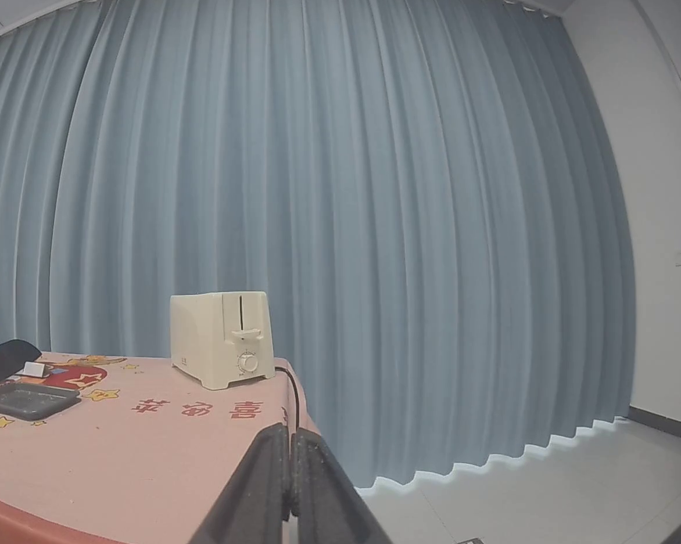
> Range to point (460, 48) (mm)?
The camera is 1470 mm from point (460, 48).
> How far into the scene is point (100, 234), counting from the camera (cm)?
I'd say 108.0 cm.
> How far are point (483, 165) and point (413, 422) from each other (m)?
Somewhere around 1.248 m.
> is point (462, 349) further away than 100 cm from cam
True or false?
True.
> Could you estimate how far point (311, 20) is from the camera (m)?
The depth is 1.339 m.
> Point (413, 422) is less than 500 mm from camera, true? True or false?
False.
